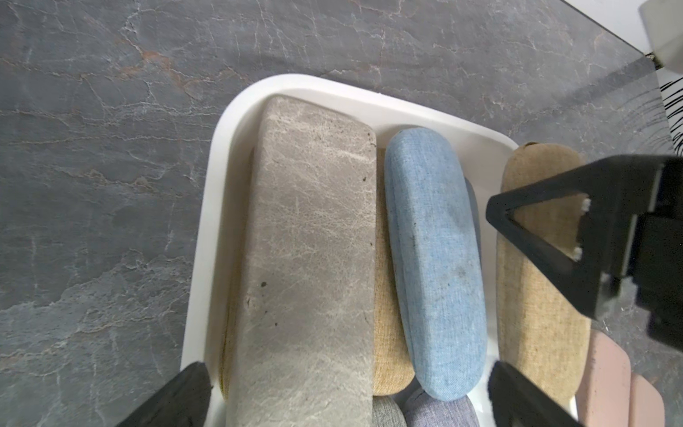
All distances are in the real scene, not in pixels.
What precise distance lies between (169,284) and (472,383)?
0.632ft

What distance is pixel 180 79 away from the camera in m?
0.208

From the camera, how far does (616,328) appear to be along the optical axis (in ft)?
1.190

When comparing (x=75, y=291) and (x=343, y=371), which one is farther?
(x=75, y=291)

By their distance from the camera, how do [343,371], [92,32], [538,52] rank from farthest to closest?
[538,52]
[92,32]
[343,371]

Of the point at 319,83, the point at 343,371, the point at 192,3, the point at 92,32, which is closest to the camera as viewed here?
the point at 343,371

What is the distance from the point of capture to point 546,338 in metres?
0.174

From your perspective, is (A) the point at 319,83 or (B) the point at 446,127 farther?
(B) the point at 446,127

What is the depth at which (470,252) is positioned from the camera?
18.7cm

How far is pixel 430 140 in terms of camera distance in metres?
0.196

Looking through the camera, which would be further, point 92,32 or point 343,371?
point 92,32

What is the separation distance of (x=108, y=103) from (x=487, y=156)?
0.879 feet

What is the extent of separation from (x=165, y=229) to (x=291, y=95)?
0.111m

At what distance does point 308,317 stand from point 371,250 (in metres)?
0.046

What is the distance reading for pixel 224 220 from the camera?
0.458 feet

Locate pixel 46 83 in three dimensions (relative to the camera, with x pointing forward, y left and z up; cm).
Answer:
(17.8, 17.4, 7.2)

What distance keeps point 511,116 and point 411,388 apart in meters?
0.310

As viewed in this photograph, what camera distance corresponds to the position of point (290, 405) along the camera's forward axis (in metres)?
0.130

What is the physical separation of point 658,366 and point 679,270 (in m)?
0.444

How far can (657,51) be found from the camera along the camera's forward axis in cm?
12.6

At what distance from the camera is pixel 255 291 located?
0.131 meters

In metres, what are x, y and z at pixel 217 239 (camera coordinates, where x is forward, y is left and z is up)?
(0.134, 0.055, -0.011)

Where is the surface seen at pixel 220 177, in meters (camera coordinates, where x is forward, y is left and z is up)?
(0.138, 0.056, 0.016)
